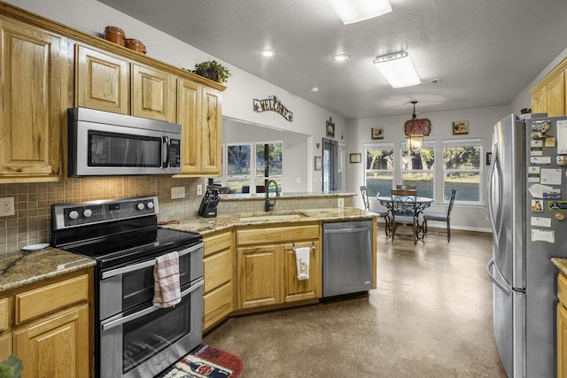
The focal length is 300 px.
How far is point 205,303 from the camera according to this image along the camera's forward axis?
2.37m

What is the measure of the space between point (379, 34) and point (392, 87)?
185 cm

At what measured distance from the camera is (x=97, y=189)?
2.22 m

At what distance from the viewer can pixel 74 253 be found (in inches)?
68.4

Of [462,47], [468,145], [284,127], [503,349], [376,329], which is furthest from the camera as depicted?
[468,145]

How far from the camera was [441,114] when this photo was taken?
6.80 meters

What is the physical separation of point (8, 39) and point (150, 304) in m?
1.64

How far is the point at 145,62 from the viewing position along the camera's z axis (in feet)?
7.36

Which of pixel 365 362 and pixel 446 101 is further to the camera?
pixel 446 101

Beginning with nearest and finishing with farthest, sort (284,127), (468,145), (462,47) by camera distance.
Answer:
(462,47) → (284,127) → (468,145)

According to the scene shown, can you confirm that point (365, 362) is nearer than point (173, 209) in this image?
Yes

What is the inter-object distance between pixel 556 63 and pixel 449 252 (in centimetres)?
295

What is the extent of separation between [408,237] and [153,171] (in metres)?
5.25

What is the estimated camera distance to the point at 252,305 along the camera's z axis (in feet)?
9.07

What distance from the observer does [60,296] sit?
4.79 feet

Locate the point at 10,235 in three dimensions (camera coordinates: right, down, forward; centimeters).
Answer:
(-162, 28, 177)

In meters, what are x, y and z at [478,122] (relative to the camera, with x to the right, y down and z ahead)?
(4.21, -1.43, 6.44)

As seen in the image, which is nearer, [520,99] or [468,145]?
[520,99]

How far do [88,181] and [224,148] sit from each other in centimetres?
572

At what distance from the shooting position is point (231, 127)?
763cm

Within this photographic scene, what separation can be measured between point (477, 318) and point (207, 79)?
10.9 feet

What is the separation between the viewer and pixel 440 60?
364cm

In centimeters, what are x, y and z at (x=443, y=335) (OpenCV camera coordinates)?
(132, 121, 246)
